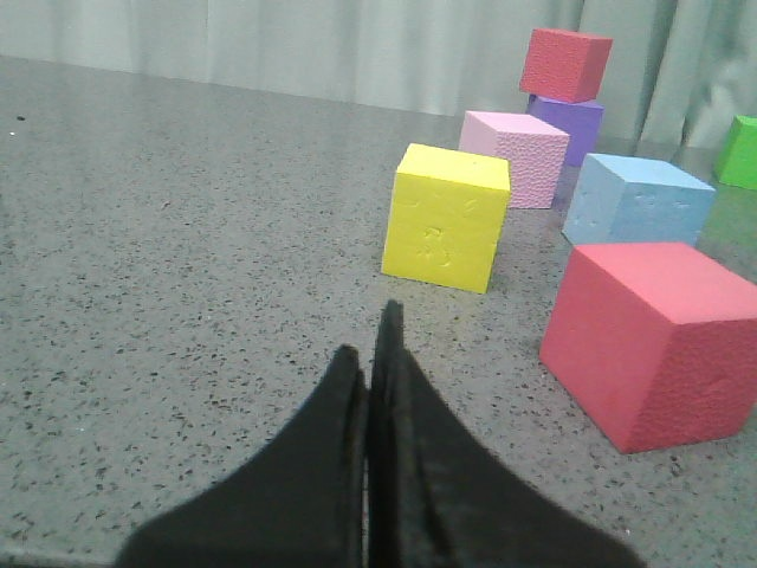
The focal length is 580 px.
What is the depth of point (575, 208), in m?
0.401
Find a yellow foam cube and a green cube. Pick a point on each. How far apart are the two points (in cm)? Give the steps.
Yellow foam cube: pixel (451, 195), depth ≈ 30.0 cm
Green cube: pixel (737, 160), depth ≈ 58.6 cm
Offset in the image plane ≈ 32.8 cm
Depth offset = 58.6 - 30.0 = 28.6 cm
Distance = √(offset in the image plane² + depth offset²) = √(32.8² + 28.6²) = 43.5 cm
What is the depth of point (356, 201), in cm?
42.3
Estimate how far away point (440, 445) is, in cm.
8.2
